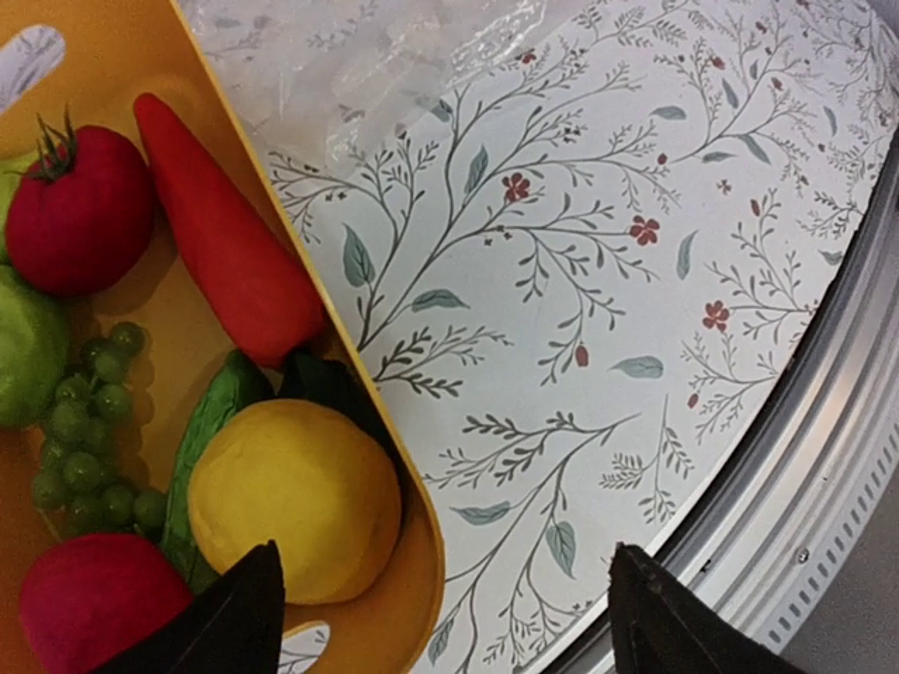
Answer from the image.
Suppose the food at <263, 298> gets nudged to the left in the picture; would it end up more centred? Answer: No.
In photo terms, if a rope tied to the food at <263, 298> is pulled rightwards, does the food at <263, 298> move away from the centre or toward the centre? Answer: Toward the centre.
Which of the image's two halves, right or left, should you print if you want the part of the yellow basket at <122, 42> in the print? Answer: Left.
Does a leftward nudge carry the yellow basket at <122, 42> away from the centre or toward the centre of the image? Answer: Away from the centre.
